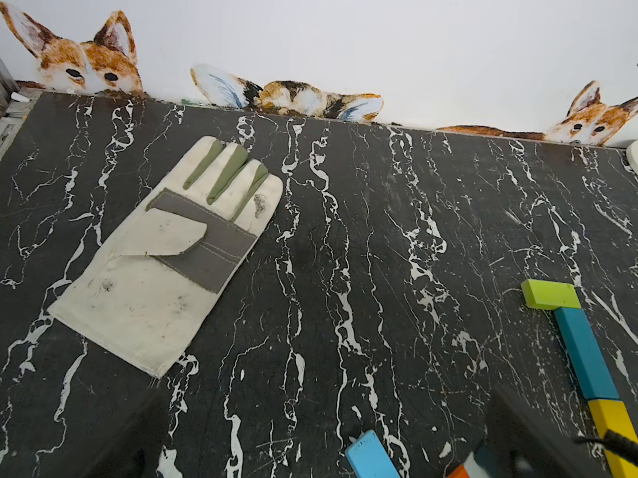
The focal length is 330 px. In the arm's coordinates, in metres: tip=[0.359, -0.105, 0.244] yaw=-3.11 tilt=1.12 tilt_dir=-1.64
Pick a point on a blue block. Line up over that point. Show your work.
Blue block: at (375, 470)
Going straight down, the gripper lands at: (272, 455)
Offset right in the picture ≈ 0.083 m
Offset up in the picture ≈ -0.011 m
Picture right, in the arm's axes = (cos(yaw), sin(yaw)) = (cos(-3.11), sin(-3.11)) = (-1.000, -0.032)
Picture up, in the arm's axes = (-sin(yaw), cos(yaw)) = (0.032, -1.000)
Move = offset right × picture right + offset up × picture up = 0.083 × (-1.000, -0.032) + (-0.011) × (0.032, -1.000) = (-0.083, 0.008) m
Goal = tip + move = (0.359, -0.105) + (-0.083, 0.008) = (0.276, -0.097) m
Length of the move = √((-0.083)² + 0.008²) = 0.083 m
Lined up already (within 0.02 m)? 0.083 ≥ 0.02, so no
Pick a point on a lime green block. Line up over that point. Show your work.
Lime green block: at (547, 295)
Going straight down, the gripper lands at: (272, 455)
Offset right in the picture ≈ 0.308 m
Offset up in the picture ≈ 0.148 m
Picture right, in the arm's axes = (cos(yaw), sin(yaw)) = (cos(-3.11), sin(-3.11)) = (-1.000, -0.032)
Picture up, in the arm's axes = (-sin(yaw), cos(yaw)) = (0.032, -1.000)
Move = offset right × picture right + offset up × picture up = 0.308 × (-1.000, -0.032) + 0.148 × (0.032, -1.000) = (-0.303, -0.158) m
Goal = tip + move = (0.359, -0.105) + (-0.303, -0.158) = (0.056, -0.263) m
Length of the move = √((-0.303)² + (-0.158)²) = 0.342 m
Lined up already (within 0.02 m)? 0.342 ≥ 0.02, so no
